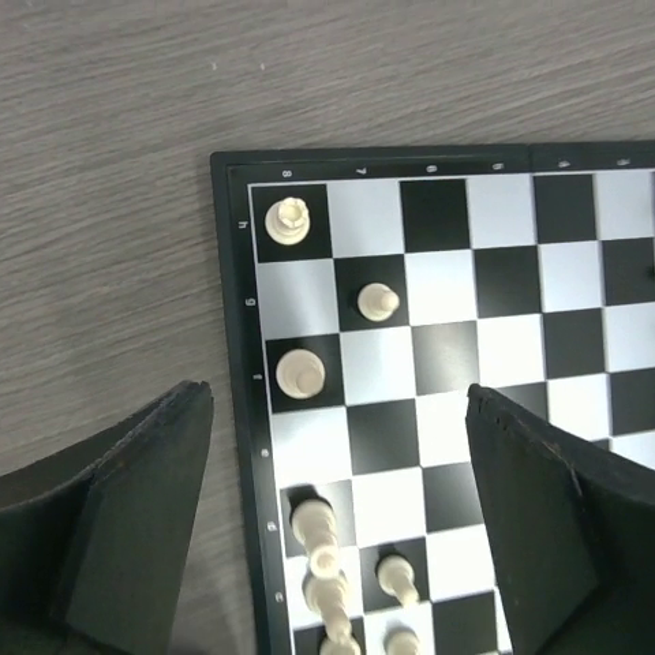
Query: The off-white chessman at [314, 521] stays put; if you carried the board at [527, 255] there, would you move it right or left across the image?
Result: Left
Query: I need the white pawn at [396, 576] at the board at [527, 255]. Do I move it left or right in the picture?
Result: Right
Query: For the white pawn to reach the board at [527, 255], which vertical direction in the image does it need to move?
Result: Up
